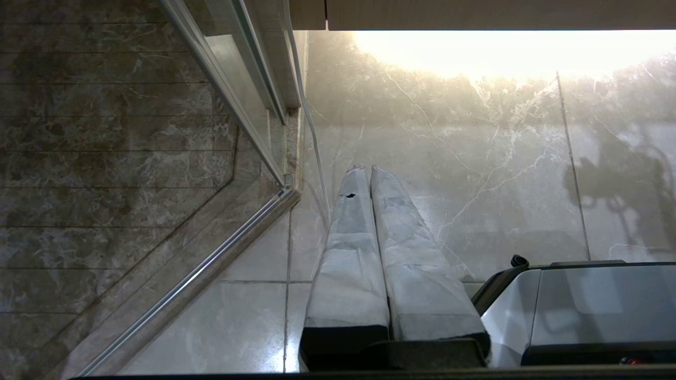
The distance from the camera to the spot at pixel (279,288) is 61.1 cm.
The distance from the camera to the spot at pixel (134,349) is 57.3 cm.
The distance from the camera to the spot at pixel (588,165) is 66.9 cm.
The distance from the camera to the spot at pixel (78,151) is 66.1 cm.
The distance from the camera to the spot at pixel (565,82) is 71.4 cm.
The distance from the camera to the spot at pixel (47,305) is 59.3 cm.
The spot at pixel (482,178) lies at a distance from the spot at pixel (565,82) of about 29.7 cm.
The distance separating the spot at pixel (78,151) and the spot at pixel (134,349) is roughly 38.5 cm.
